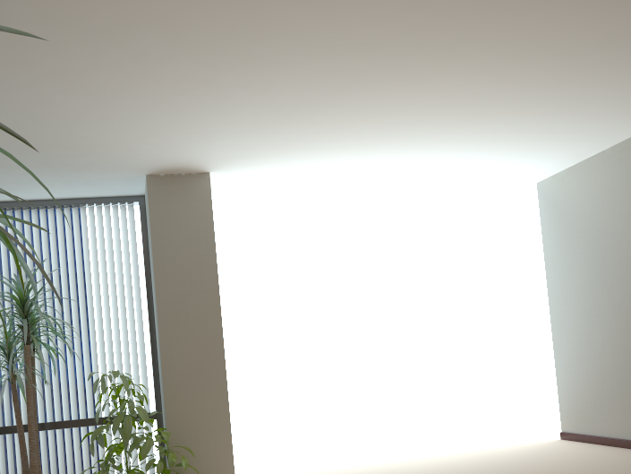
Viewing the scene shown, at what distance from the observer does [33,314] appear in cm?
715

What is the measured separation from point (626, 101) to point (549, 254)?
117 inches

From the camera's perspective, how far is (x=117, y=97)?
17.9 feet

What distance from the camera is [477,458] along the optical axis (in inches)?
320

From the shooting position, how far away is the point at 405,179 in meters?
8.78

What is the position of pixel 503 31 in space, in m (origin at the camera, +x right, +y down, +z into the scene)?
(1.14, -1.23, 5.04)

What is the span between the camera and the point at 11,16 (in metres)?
4.17

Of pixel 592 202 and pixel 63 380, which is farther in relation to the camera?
pixel 592 202

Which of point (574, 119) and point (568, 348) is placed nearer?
point (574, 119)

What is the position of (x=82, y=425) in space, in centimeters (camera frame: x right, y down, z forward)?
(-236, 190, 777)

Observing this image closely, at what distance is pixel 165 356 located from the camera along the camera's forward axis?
23.8 ft

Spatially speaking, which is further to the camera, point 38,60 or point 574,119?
point 574,119

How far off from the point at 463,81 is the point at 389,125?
100cm

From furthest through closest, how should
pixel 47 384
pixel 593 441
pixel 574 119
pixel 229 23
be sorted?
pixel 593 441 → pixel 47 384 → pixel 574 119 → pixel 229 23

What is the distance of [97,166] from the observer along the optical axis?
278 inches

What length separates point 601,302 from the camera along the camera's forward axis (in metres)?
8.39

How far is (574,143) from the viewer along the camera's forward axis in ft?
26.1

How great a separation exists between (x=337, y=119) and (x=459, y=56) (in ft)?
4.38

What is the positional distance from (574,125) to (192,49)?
12.9 ft

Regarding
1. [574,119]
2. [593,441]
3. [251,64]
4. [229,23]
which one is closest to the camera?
[229,23]

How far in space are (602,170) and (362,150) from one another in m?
2.67

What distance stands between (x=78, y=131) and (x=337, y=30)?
2.36 meters

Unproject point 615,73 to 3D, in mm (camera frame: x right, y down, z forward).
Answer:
(2178, -1168, 6025)
